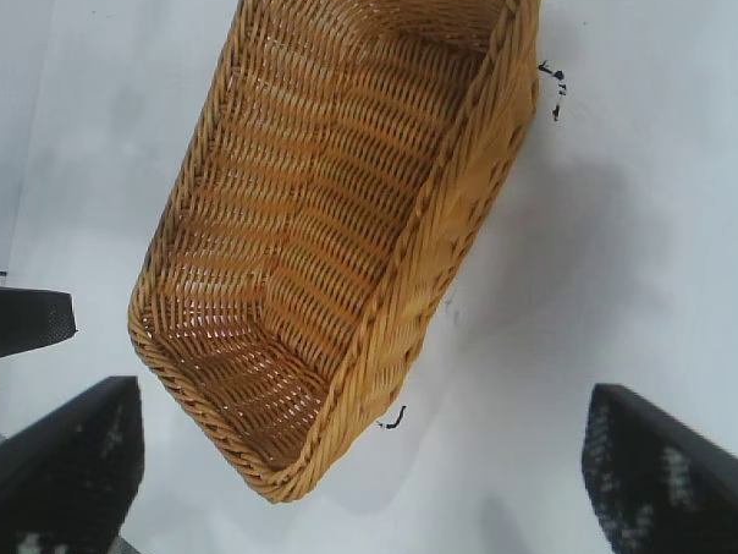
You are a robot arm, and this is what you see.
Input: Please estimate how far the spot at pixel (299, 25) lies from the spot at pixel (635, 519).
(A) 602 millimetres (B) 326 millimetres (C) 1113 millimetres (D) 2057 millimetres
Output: B
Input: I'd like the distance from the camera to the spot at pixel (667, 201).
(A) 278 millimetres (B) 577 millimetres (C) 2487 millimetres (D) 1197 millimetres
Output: A
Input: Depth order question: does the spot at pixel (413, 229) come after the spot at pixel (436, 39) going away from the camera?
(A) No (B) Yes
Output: A
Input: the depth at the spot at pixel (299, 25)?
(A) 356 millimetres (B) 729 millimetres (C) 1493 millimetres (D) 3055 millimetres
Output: A
